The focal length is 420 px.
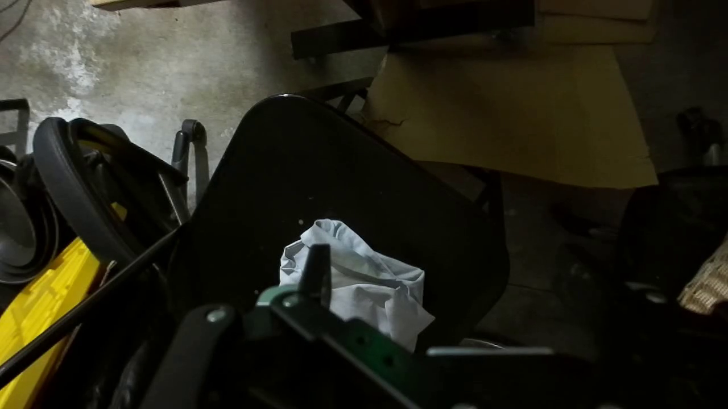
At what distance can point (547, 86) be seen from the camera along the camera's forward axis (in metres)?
0.946

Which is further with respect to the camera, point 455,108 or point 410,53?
point 410,53

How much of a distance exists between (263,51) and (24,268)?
2.706ft

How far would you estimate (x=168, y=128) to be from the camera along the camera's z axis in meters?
1.364

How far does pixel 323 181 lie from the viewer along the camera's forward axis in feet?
1.715

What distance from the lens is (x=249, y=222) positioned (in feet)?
1.838

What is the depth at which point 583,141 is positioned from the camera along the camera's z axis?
0.801 meters

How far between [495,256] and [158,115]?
4.079 feet

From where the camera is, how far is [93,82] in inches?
54.17

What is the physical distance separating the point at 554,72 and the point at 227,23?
92.0 cm

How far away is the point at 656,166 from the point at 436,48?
0.666m

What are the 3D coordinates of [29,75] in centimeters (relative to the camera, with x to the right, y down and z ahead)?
(-114.2, -44.8, 141.8)

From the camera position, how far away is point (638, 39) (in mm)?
1036

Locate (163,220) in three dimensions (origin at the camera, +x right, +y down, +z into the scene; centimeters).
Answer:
(-45.0, 3.0, 92.9)

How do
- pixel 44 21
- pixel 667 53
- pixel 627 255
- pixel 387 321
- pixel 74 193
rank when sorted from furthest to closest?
1. pixel 44 21
2. pixel 667 53
3. pixel 627 255
4. pixel 74 193
5. pixel 387 321

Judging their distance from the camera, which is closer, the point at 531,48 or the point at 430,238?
the point at 430,238

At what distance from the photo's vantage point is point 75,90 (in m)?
1.398
